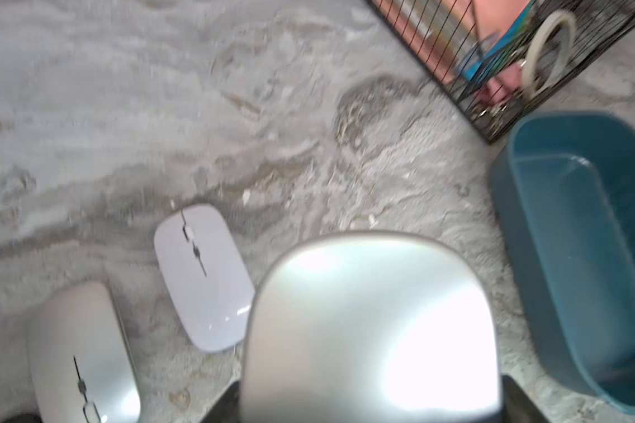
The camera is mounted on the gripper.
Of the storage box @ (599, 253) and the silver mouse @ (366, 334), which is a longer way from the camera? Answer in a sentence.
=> Between the silver mouse @ (366, 334) and the storage box @ (599, 253), the one that lies farther from the camera is the storage box.
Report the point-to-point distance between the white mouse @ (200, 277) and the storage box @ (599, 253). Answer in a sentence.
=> The distance from the white mouse @ (200, 277) to the storage box @ (599, 253) is 38.3 cm.
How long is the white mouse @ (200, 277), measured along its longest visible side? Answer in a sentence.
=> The span of the white mouse @ (200, 277) along its longest direction is 11.1 cm.
